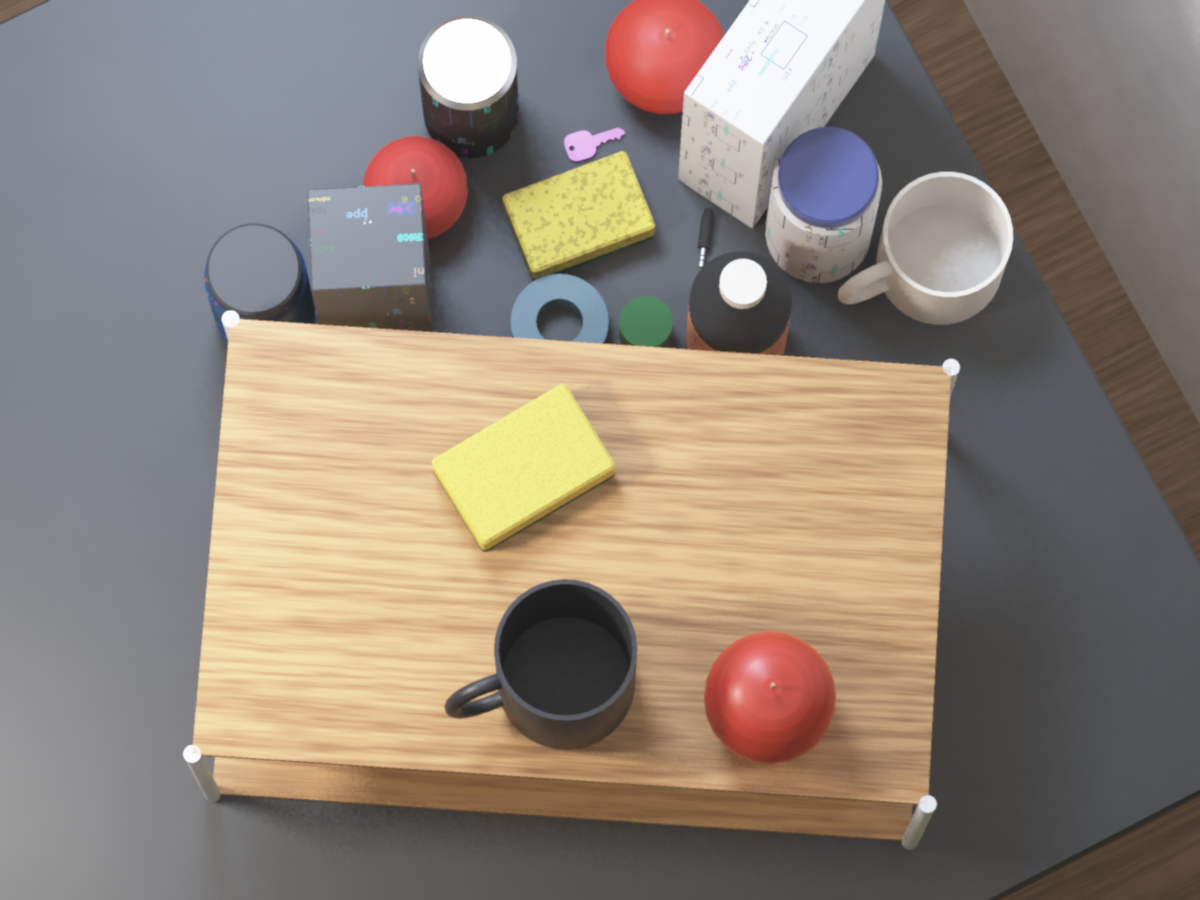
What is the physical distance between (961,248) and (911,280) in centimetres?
9.2

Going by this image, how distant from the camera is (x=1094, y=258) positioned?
3.908m

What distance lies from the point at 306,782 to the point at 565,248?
15.86 inches

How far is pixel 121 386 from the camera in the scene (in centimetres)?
322.4

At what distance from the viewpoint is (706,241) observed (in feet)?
10.629

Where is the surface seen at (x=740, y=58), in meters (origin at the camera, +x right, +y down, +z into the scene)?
(0.091, -0.254, 3.064)

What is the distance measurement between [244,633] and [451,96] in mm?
396

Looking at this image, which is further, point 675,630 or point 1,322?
point 1,322

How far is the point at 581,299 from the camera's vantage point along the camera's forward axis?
10.562 ft

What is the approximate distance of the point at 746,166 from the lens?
3.122 metres

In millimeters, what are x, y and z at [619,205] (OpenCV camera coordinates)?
(13, -167, 3224)

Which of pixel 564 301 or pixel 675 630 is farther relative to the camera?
pixel 564 301

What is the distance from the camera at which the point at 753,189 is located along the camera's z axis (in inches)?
124.43

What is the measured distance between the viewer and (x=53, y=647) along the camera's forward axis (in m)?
3.184

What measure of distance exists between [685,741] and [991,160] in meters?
1.055

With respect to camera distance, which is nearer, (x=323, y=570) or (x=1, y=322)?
(x=323, y=570)

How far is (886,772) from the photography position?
2.996 m
